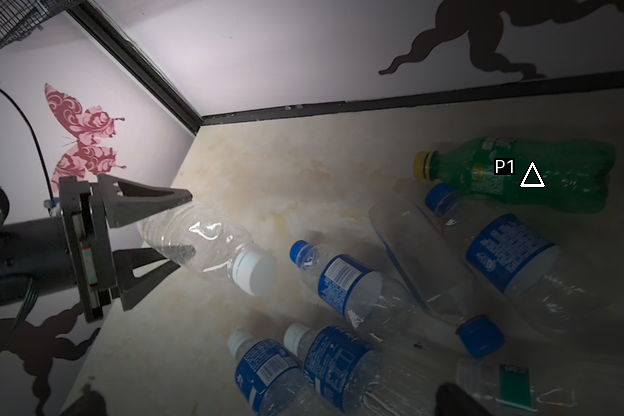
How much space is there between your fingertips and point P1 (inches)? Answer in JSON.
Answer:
{"result_in": 12.7}
